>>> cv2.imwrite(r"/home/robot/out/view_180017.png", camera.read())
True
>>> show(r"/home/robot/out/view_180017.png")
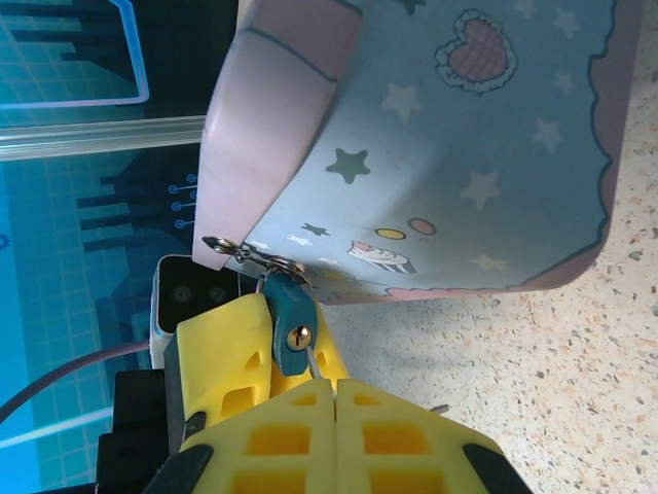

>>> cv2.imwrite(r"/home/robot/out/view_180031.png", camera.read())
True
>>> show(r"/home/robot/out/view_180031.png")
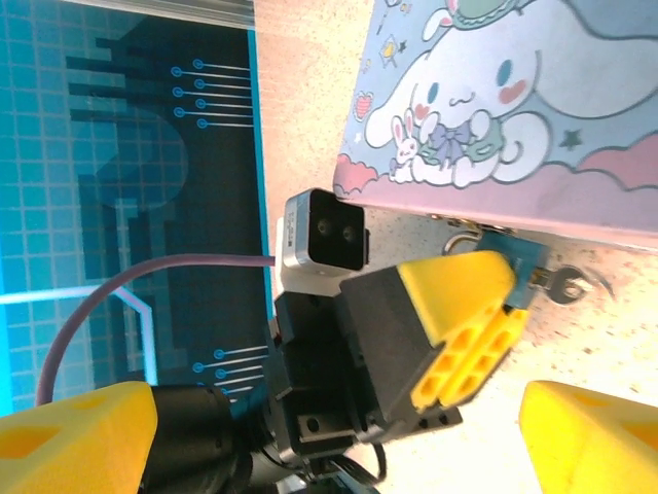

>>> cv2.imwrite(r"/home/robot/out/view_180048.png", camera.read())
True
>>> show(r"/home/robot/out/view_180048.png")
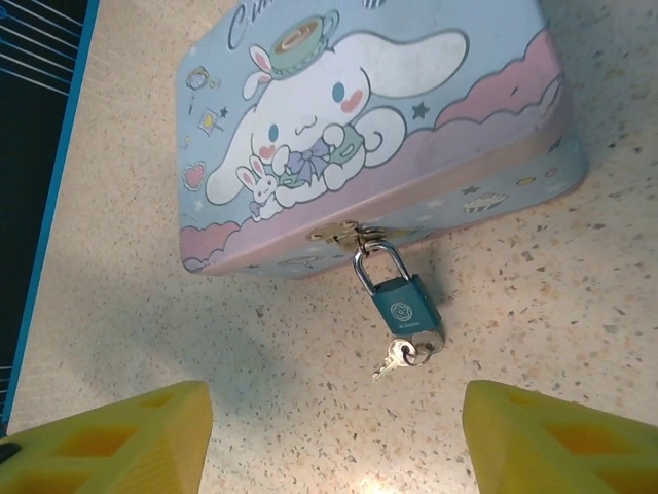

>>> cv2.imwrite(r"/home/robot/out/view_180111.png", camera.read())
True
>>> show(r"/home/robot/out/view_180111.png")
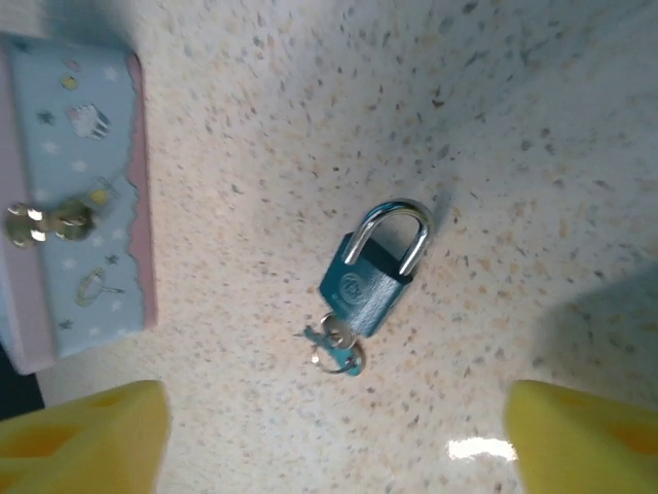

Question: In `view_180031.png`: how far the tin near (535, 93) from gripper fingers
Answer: roughly 9.5 cm

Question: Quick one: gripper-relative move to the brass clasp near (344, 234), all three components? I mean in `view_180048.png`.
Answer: Estimate: 0.4 cm right, 0.7 cm up and 7.8 cm forward.

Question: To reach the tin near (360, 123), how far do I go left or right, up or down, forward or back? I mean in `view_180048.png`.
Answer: Head 0.9 cm right, 5.0 cm up and 7.7 cm forward.

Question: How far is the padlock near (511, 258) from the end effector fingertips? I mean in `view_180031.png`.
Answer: Distance is 9.0 cm.

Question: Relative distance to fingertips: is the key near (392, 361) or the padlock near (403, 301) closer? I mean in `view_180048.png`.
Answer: the padlock

